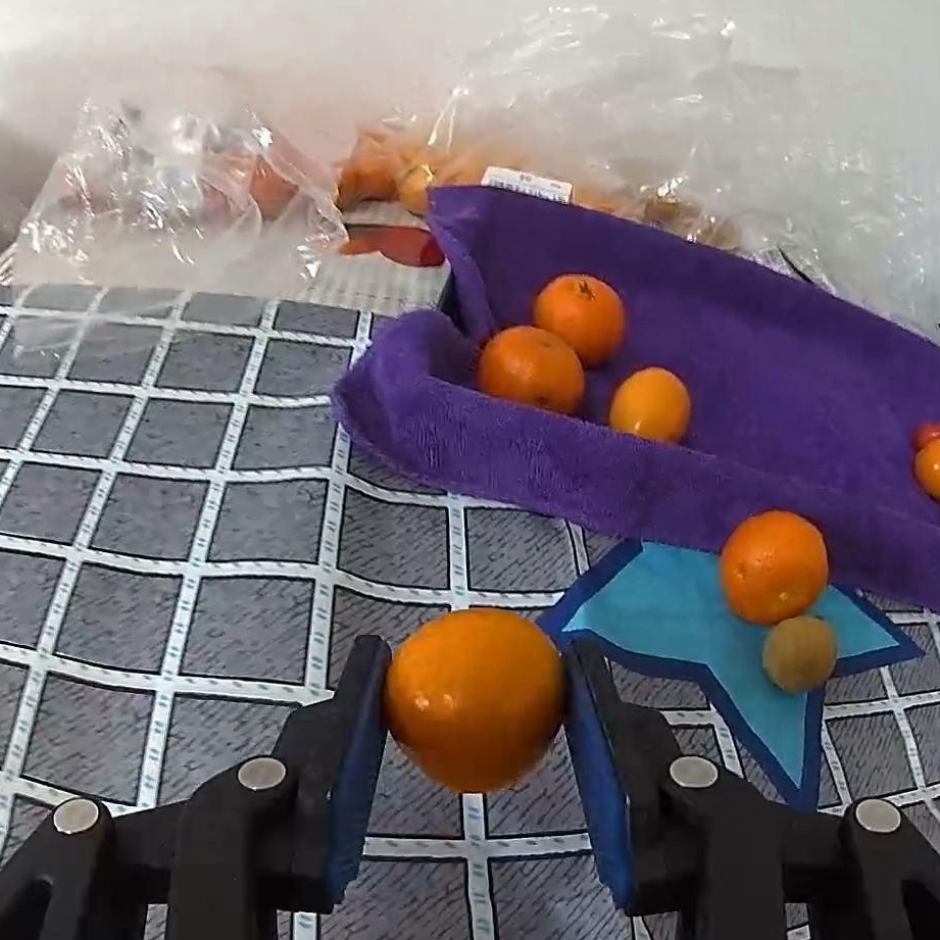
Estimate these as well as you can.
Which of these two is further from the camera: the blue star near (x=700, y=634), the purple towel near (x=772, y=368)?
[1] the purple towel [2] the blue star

1

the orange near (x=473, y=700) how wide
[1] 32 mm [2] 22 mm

1

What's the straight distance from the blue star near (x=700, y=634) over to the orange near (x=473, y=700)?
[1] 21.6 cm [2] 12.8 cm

2

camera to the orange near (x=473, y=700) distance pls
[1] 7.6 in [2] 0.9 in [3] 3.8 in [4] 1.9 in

3

